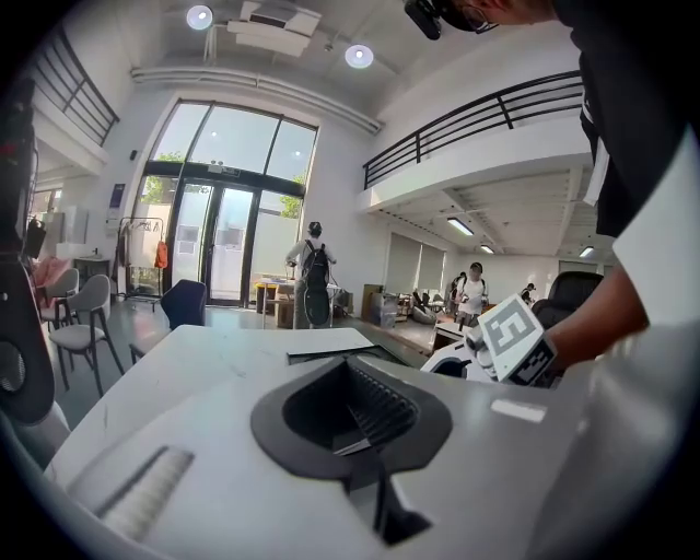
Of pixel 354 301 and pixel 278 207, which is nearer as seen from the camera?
pixel 278 207

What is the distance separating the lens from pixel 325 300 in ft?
6.691

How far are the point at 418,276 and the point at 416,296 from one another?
2.280ft

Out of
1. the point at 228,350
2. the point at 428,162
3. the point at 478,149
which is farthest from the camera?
the point at 428,162

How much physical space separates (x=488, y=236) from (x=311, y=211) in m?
4.626

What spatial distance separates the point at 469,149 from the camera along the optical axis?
1.518 m

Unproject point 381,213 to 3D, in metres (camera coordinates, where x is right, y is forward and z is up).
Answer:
(0.890, 4.075, 1.650)

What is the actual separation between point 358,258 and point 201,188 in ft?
12.089

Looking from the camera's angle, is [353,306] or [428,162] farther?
[353,306]

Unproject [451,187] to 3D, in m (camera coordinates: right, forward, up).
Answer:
(1.741, 2.291, 1.501)

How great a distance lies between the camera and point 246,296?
306.7 cm

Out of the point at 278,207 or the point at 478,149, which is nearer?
the point at 478,149

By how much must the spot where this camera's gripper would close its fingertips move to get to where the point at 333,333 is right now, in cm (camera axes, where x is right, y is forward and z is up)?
(-6.6, 56.9, -18.4)

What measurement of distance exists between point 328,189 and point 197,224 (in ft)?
9.147

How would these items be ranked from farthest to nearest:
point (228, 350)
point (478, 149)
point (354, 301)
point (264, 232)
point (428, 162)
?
point (354, 301) > point (264, 232) > point (428, 162) > point (478, 149) > point (228, 350)

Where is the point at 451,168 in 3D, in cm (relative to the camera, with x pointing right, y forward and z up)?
(141.4, 178.3, 147.1)

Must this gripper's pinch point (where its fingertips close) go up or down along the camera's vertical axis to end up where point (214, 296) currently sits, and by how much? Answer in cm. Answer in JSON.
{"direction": "down", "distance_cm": 33.7}

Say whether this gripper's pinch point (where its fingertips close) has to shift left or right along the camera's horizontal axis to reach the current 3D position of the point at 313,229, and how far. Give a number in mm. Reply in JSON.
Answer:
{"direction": "left", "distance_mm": 449}

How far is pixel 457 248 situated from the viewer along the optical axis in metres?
5.681

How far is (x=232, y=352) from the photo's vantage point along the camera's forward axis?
1.277 ft

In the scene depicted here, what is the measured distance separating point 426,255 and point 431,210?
2184 millimetres

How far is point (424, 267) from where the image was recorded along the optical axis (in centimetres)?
530.1

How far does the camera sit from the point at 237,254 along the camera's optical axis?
2.913 m

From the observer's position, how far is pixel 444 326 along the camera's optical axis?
6.473 feet

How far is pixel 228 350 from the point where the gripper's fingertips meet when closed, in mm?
476

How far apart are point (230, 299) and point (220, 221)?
5.089ft

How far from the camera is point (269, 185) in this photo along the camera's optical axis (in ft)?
9.807
